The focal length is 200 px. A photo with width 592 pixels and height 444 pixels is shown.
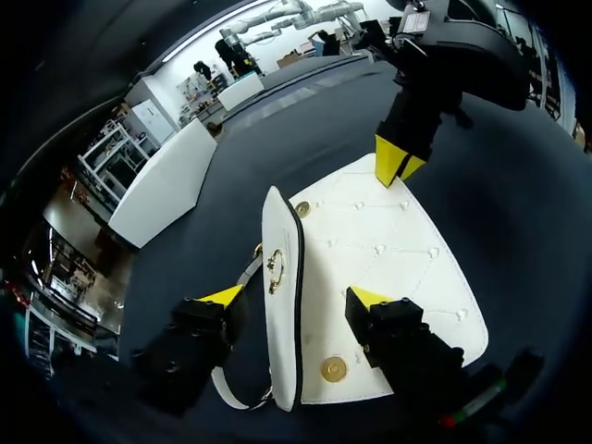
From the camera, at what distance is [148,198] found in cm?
38.3

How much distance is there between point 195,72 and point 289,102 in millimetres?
5025

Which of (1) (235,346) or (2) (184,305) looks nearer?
(2) (184,305)

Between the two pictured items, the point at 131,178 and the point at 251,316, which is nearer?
the point at 251,316

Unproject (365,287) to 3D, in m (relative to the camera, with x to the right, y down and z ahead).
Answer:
(0.048, 0.046, 0.124)

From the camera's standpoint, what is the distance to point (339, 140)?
13.50 inches

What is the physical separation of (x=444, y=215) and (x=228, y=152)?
1.949ft

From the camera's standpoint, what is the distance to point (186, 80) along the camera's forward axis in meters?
3.511

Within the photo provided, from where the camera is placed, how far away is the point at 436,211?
0.181 metres

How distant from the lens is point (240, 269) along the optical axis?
25.7 cm

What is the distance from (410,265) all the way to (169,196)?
0.482m

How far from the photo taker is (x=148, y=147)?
3.139 metres

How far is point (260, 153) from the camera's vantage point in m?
0.455

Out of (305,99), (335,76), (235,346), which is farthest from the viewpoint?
(335,76)

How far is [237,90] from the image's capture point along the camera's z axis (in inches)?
46.77

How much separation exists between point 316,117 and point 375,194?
1.255ft

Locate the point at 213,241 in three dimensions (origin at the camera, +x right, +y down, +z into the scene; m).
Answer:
(-0.145, 0.037, 0.321)

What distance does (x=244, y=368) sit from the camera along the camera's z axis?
0.541 feet

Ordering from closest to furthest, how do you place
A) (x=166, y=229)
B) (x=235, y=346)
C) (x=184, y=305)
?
(x=184, y=305) → (x=235, y=346) → (x=166, y=229)

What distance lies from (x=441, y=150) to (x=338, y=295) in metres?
0.267

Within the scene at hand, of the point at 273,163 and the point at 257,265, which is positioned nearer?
the point at 257,265

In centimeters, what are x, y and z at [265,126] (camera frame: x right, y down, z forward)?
(-10.0, -30.7, 58.1)

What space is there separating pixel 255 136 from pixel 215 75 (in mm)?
4983
